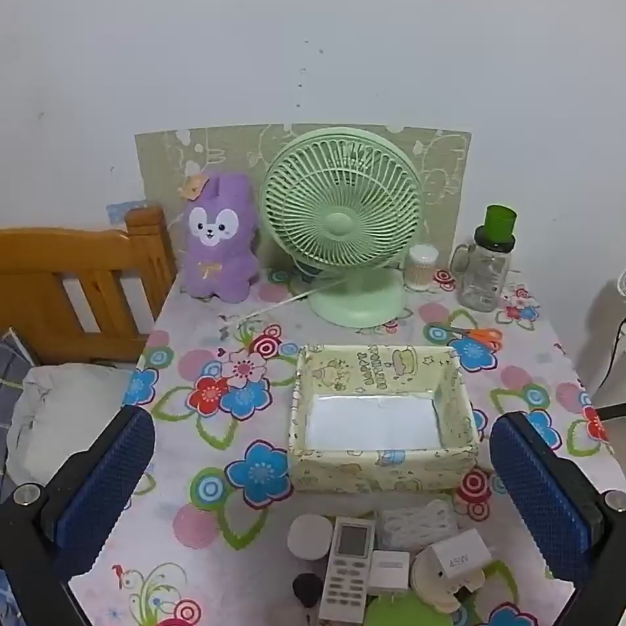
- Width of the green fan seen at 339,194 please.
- 20.9 cm or so.
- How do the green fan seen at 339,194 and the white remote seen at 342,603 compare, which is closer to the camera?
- The white remote is in front.
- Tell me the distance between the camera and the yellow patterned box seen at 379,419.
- It's about 50.3 cm away.
